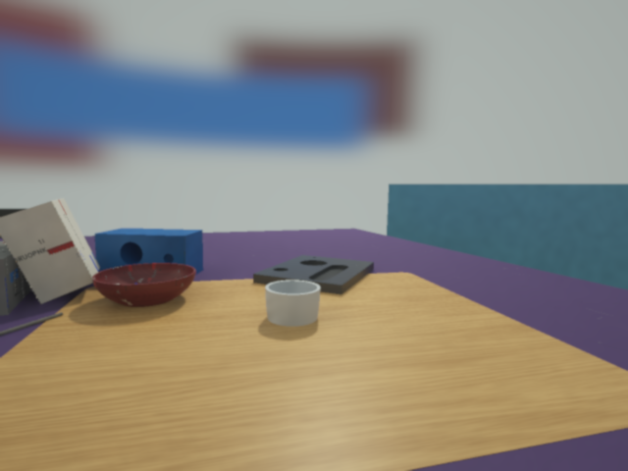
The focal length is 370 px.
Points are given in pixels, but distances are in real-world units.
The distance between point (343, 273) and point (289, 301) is 156 millimeters.
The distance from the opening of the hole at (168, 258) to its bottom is 6 millimeters.
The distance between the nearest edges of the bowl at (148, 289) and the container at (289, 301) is 81 millimeters.
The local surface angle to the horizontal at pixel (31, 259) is 90°.
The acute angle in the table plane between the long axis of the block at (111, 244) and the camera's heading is 87°.
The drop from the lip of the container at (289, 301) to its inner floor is 22 millimeters.
